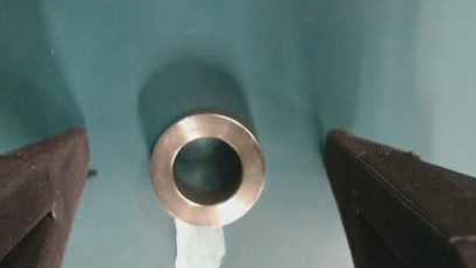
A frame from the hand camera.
camera to the washer distance pls
In millimeters, please. Return JSON.
Answer:
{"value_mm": 153}
To grasp the washer, what opening width is needed? In millimeters, please. Return JSON.
Answer:
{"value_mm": 22}
